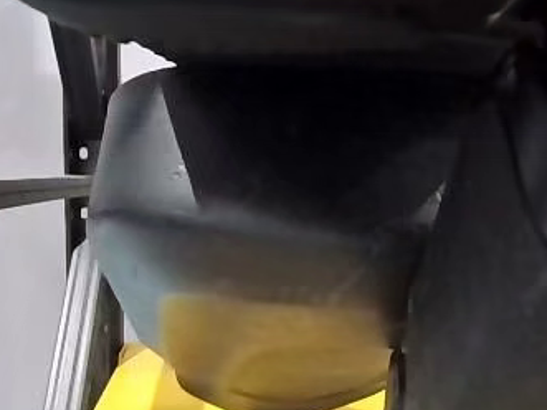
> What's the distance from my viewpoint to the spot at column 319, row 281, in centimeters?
Estimated at 8.4 centimeters.
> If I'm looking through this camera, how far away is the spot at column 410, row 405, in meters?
The spot at column 410, row 405 sits about 0.092 meters away.
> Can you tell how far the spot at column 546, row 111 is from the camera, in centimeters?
5.6 centimeters from the camera.
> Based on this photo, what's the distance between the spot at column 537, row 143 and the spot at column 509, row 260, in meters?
Around 0.017 meters.
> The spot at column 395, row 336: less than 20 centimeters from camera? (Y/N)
Y.
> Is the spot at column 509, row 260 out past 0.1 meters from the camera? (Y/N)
N.
